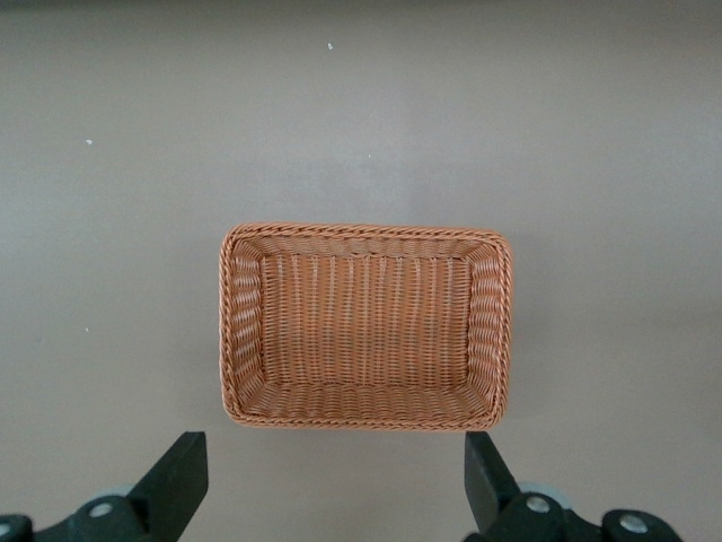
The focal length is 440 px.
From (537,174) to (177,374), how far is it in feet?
1.773

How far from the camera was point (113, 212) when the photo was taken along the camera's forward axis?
563 millimetres

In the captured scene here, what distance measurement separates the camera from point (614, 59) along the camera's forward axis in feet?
1.826

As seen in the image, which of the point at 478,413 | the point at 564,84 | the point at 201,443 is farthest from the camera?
the point at 564,84

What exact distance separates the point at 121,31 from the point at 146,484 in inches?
24.32

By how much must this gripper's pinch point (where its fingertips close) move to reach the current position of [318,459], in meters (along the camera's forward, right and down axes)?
(0.422, -0.051, 0.184)

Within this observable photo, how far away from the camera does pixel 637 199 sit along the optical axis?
0.569m

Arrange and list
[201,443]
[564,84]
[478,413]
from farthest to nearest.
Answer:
[564,84], [478,413], [201,443]

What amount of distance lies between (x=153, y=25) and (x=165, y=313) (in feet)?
1.202

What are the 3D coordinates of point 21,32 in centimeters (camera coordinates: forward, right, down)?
(54.6, -42.9, -30.5)

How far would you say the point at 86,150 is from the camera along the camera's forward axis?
557mm

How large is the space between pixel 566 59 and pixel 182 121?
19.66 inches

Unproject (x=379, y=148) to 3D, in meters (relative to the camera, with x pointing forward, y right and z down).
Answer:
(0.561, 0.019, -0.163)

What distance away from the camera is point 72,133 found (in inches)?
21.87

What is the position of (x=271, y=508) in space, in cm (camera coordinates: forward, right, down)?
(59.0, -12.7, 31.6)

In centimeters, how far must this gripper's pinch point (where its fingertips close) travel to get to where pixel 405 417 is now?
38.3

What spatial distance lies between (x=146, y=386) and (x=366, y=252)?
343 millimetres

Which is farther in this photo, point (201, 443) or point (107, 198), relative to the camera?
point (107, 198)

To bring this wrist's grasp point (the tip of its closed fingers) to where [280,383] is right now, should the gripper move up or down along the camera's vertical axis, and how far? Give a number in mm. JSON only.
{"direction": "down", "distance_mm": 80}

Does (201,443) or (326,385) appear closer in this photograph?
(201,443)

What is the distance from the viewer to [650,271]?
0.575 m

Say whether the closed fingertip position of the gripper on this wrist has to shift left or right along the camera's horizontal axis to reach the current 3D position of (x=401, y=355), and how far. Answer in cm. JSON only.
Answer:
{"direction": "right", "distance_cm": 5.8}

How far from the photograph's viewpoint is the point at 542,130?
56.2 cm

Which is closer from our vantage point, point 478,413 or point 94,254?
point 478,413

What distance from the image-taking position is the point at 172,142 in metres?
0.558

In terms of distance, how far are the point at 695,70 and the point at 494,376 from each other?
0.471 metres

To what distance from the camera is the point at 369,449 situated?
1.924 ft
